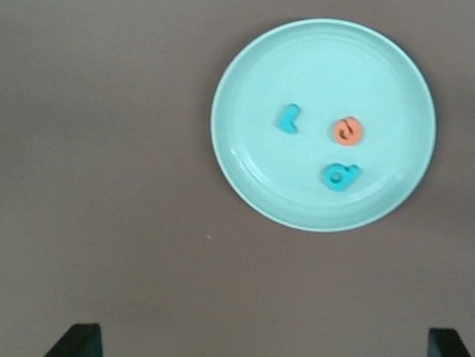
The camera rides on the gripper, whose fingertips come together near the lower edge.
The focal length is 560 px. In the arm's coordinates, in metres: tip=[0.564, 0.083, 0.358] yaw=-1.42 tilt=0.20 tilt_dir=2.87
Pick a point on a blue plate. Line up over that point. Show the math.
Blue plate: at (311, 75)
Spot straight below the gripper: (323, 88)
Error right in the image ~ -0.011 m
Error up in the image ~ 0.013 m
Image right, in the arm's axes = (cos(yaw), sin(yaw)) = (cos(-1.42), sin(-1.42)) = (0.150, -0.989)
Image up, in the arm's axes = (-sin(yaw), cos(yaw)) = (0.989, 0.150)
Move = error right * image right + error up * image up = -0.011 * (0.150, -0.989) + 0.013 * (0.989, 0.150) = (0.011, 0.013) m
Goal = tip + move = (0.564, 0.083) + (0.011, 0.013) = (0.575, 0.096) m
Distance to move = sqrt(0.011**2 + 0.013**2) = 0.017 m
Lined up before moving (within 0.02 m)? 0.017 < 0.02, so yes
